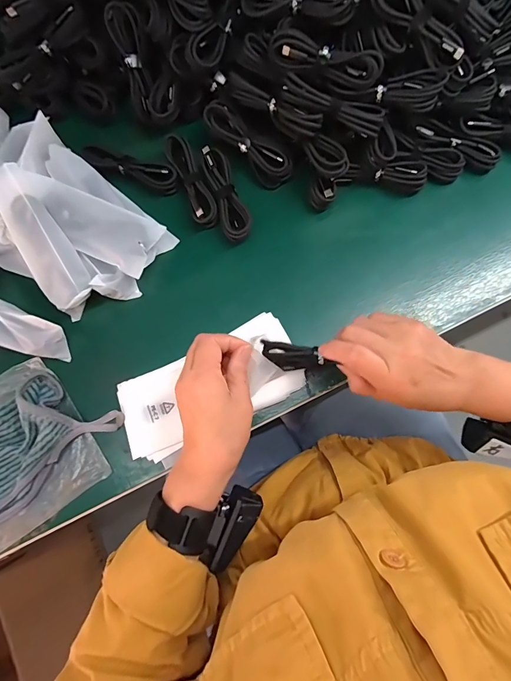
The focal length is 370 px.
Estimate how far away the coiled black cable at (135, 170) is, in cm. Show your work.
Endpoints: (81, 156), (178, 180)
Physical size ≈ 11.3 cm
Apparent size = √((178 − 81)² + (180 − 156)²) = 100 px
Distance = focal length × physical size ÷ apparent size = 370 × 11.3 ÷ 100 = 41.8 cm
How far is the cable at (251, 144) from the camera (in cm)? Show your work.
Endpoints: (211, 101), (287, 182)
Physical size ≈ 12.3 cm
Apparent size = √((287 − 211)² + (182 − 101)²) = 111 px
Distance = focal length × physical size ÷ apparent size = 370 × 12.3 ÷ 111 = 41.0 cm
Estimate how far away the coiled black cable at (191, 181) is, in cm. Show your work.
Endpoints: (172, 135), (212, 227)
Physical size ≈ 11.4 cm
Apparent size = √((212 − 172)² + (227 − 135)²) = 100 px
Distance = focal length × physical size ÷ apparent size = 370 × 11.4 ÷ 100 = 42.2 cm
